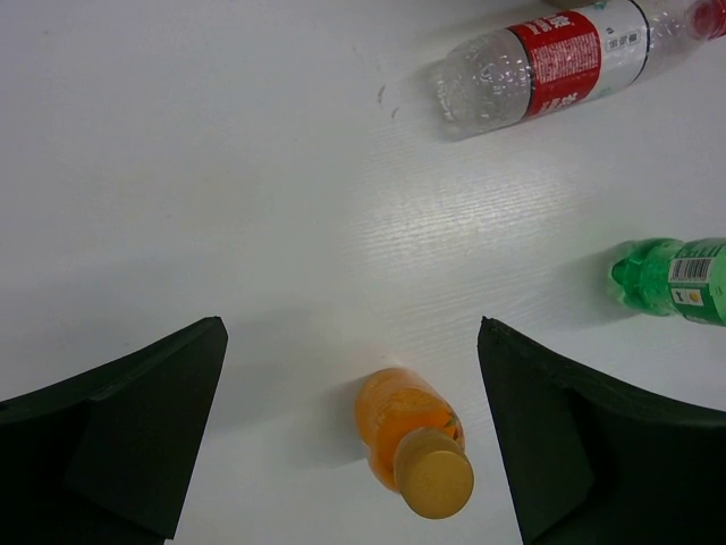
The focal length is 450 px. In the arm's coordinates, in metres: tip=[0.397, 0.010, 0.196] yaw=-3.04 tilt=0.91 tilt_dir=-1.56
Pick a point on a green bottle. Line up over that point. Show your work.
Green bottle: at (666, 277)
Going straight down, the gripper lands at: (330, 305)
Gap right in the picture ≈ 0.229 m
Gap up in the picture ≈ 0.018 m
Picture right, in the arm's axes = (cos(yaw), sin(yaw)) = (cos(-3.04), sin(-3.04)) = (-0.995, -0.101)
Picture up, in the arm's axes = (-sin(yaw), cos(yaw)) = (0.101, -0.995)
Move = gap right × picture right + gap up × picture up = 0.229 × (-0.995, -0.101) + 0.018 × (0.101, -0.995) = (-0.226, -0.041) m
Goal = tip + move = (0.397, 0.010) + (-0.226, -0.041) = (0.171, -0.031) m
Distance to move = √((-0.226)² + (-0.041)²) = 0.230 m
Lined up before the move (within 0.02 m)? 0.230 ≥ 0.02, so no
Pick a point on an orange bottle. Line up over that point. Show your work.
Orange bottle: at (412, 432)
Going straight down, the gripper lands at: (330, 305)
Gap right in the picture ≈ 0.043 m
Gap up in the picture ≈ -0.069 m
Picture right, in the arm's axes = (cos(yaw), sin(yaw)) = (cos(-3.04), sin(-3.04)) = (-0.995, -0.101)
Picture up, in the arm's axes = (-sin(yaw), cos(yaw)) = (0.101, -0.995)
Move = gap right × picture right + gap up × picture up = 0.043 × (-0.995, -0.101) + (-0.069) × (0.101, -0.995) = (-0.050, 0.064) m
Goal = tip + move = (0.397, 0.010) + (-0.050, 0.064) = (0.347, 0.074) m
Distance to move = √((-0.050)² + 0.064²) = 0.081 m
Lined up before the move (within 0.02 m)? 0.081 ≥ 0.02, so no
